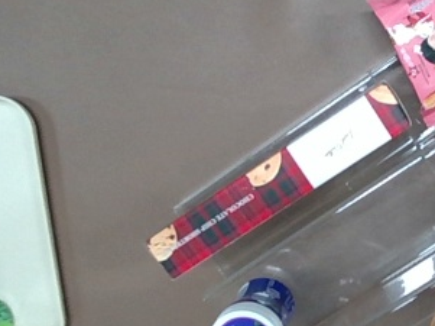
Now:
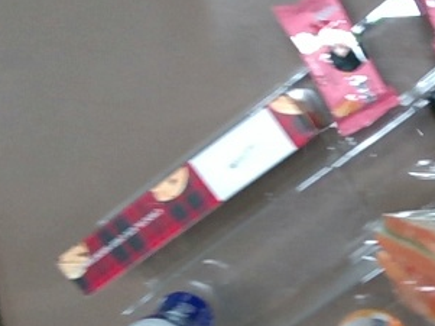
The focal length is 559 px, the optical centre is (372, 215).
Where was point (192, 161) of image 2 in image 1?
[288, 147]
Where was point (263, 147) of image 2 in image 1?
[360, 135]
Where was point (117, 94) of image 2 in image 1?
[197, 80]
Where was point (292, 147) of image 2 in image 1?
[388, 136]
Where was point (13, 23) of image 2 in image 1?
[96, 6]
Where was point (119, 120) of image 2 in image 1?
[197, 106]
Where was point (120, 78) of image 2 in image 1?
[201, 64]
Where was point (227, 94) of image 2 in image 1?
[307, 83]
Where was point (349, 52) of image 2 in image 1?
out of view
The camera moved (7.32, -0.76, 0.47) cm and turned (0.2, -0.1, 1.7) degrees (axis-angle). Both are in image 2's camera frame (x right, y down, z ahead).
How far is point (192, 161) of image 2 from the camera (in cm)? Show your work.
Same point in image 1: (288, 147)
Lens distortion: small
With the camera's turn undone = (288, 147) rotated by (-0.2, 0.1, -1.7) degrees = (287, 152)
Shift in x = 287 − 192 = 95 px
Pixels from centre = 287 − 372 = -85 px
Depth = (focal length × move right − pixels from centre × move ahead) ÷ shift = (559 × 7.32 − (-85) × 0.47) ÷ 95 = (4091.88 − (-39.95)) ÷ 95 = 4131.83 ÷ 95 = 43.5 cm
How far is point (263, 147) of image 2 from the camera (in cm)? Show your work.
Same point in image 1: (360, 135)
Lens distortion: small
With the camera's turn undone = (360, 135) rotated by (-0.2, 0.1, -1.7) degrees = (359, 137)
Shift in x = 359 − 263 = 96 px
Pixels from centre = 359 − 372 = -13 px
Depth = (focal length × move right − pixels from centre × move ahead) ÷ shift = (559 × 7.32 − (-13) × 0.47) ÷ 96 = (4091.88 − (-6.11)) ÷ 96 = 4097.99 ÷ 96 = 42.7 cm
